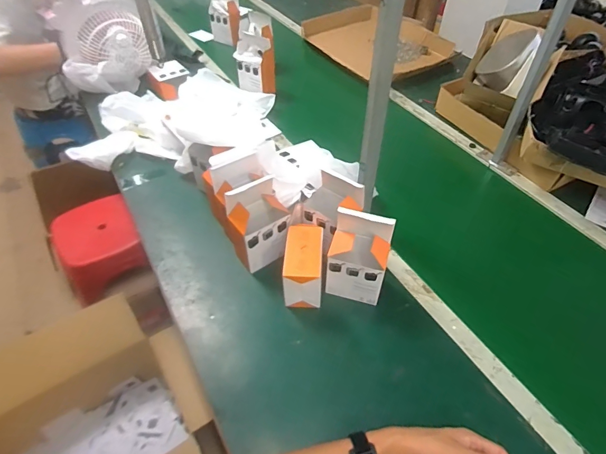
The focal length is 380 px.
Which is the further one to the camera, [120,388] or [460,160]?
[120,388]

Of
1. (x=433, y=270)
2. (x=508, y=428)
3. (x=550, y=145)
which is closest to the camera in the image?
(x=508, y=428)

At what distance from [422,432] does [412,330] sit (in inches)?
6.95

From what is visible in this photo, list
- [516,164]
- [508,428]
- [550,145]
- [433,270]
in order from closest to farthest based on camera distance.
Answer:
1. [508,428]
2. [550,145]
3. [516,164]
4. [433,270]

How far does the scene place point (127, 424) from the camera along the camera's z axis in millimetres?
1119

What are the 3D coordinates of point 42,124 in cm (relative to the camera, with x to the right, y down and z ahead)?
(-98.7, -38.8, 148.2)

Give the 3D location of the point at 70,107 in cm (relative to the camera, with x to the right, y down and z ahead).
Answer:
(-88.3, -45.5, 147.9)

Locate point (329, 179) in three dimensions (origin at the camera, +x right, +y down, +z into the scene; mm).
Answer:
(49, -86, 682)

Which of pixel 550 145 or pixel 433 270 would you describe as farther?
pixel 433 270

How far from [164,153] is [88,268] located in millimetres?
403

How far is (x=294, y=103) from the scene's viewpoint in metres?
1.139

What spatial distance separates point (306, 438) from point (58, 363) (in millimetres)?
958

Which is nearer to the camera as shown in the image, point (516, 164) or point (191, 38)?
point (516, 164)

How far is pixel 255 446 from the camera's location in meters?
0.525

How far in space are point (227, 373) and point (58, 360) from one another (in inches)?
33.45

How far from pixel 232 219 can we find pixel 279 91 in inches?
25.92

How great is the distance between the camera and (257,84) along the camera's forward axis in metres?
1.097

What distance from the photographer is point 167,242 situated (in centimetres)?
75.0

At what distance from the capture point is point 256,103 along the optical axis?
1.052m

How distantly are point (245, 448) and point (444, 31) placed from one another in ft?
9.087

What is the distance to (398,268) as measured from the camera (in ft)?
2.363

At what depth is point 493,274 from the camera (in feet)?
3.231

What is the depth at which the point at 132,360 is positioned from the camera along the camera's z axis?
1.169m
